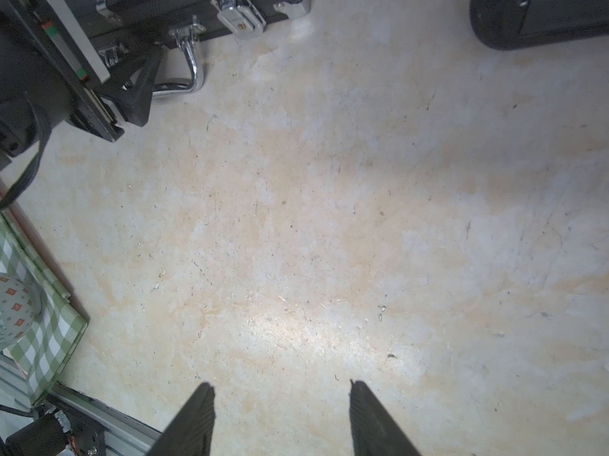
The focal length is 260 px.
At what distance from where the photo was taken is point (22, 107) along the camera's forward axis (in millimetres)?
139

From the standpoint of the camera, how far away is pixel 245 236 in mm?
240

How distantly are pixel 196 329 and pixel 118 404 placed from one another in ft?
0.715

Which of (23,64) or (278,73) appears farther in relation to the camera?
(278,73)

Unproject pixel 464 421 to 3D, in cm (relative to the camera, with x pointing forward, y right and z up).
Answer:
(19.2, 11.6, -13.2)

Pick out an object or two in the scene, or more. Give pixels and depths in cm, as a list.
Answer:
- patterned bowl (1,310): 32.6 cm
- chrome handle (185,79): 23.7 cm

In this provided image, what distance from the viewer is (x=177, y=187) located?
0.262 m

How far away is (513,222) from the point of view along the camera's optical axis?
0.170 metres

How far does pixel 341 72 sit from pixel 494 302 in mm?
183

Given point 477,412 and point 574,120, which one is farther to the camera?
point 477,412

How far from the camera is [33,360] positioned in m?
0.389

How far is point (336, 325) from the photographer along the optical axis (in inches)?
8.58

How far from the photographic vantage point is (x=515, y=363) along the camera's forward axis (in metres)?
0.178

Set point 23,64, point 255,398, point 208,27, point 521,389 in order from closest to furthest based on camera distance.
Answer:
point 23,64, point 521,389, point 208,27, point 255,398

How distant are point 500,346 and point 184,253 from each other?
0.921 ft

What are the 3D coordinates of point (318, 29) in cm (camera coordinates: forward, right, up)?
(19.5, 1.0, 13.7)

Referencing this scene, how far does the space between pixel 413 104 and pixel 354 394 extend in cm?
16.9

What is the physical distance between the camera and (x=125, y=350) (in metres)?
0.329
